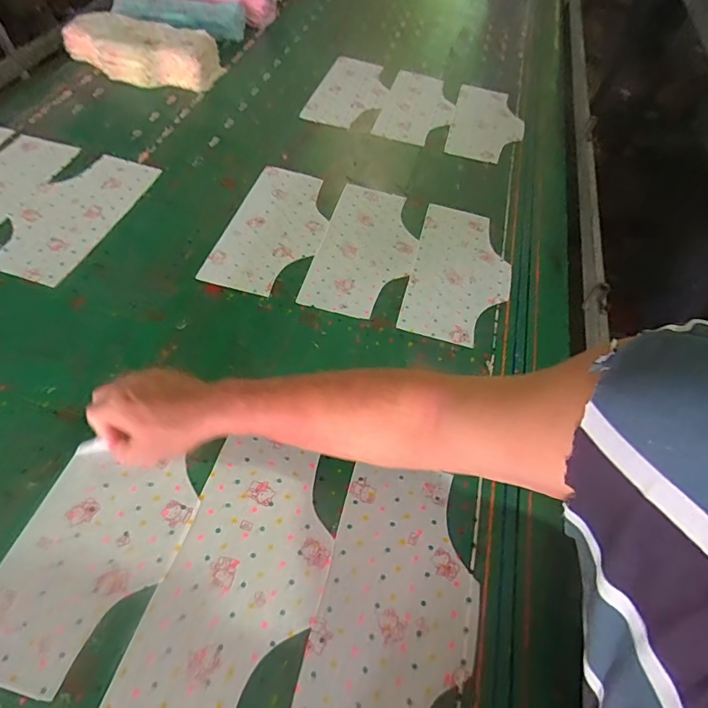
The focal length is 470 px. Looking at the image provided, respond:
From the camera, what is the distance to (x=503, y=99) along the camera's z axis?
1245 millimetres

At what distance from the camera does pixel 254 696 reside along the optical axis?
1.479ft

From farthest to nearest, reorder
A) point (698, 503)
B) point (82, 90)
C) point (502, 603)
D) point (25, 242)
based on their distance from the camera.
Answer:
point (82, 90)
point (25, 242)
point (502, 603)
point (698, 503)

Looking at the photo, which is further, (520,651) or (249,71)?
(249,71)

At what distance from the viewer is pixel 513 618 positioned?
50.0 centimetres

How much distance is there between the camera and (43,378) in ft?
2.05

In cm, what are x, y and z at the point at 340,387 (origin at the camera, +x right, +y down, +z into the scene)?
(-1.3, 3.3, 46.4)

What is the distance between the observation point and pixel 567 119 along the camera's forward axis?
0.99 m

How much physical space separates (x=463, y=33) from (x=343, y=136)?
2.516ft

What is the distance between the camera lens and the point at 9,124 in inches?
38.66

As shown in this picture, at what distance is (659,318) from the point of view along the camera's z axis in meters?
2.09

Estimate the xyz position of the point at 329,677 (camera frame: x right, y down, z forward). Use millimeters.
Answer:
(-25, 320, 464)

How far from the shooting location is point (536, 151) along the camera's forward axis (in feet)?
3.54

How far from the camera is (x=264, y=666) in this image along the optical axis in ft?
1.52

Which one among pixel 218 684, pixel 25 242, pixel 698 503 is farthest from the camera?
pixel 25 242

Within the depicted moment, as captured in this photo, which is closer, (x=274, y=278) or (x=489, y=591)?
(x=489, y=591)

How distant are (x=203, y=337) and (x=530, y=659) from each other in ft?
1.84

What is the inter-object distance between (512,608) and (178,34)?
1.29 metres

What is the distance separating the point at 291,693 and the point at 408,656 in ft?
0.39

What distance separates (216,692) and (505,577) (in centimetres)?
31.8

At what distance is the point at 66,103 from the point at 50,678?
3.551 ft

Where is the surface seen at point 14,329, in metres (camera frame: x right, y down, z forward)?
(-0.479, -0.035, 0.663)

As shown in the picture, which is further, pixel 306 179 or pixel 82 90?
pixel 82 90
